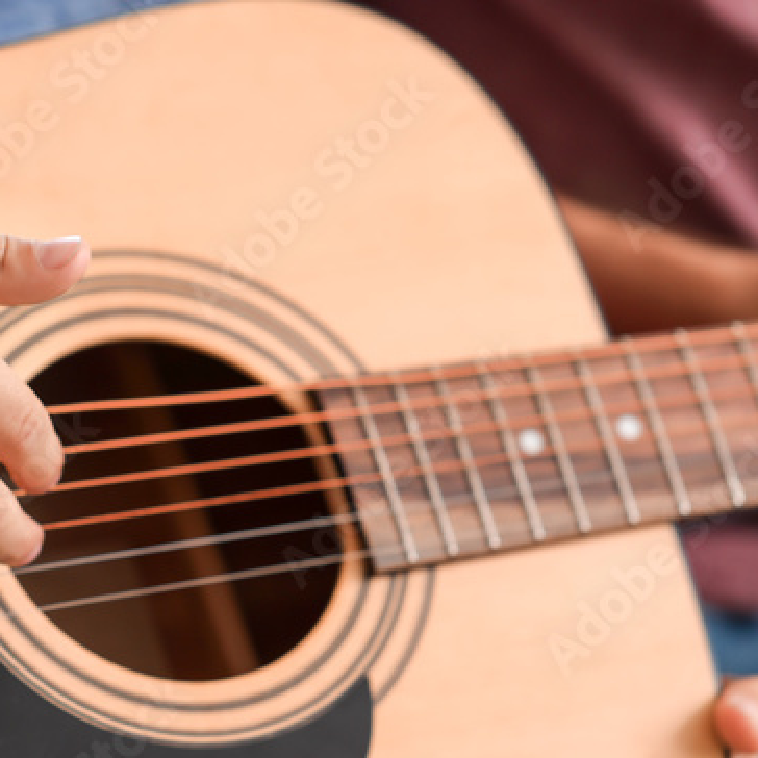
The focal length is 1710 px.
How wide is the guitar soundhole, so I know how far to open the claw?
I'd put it at 104 millimeters.

Let me know the depth of the guitar soundhole.
Looks like 551 millimeters.

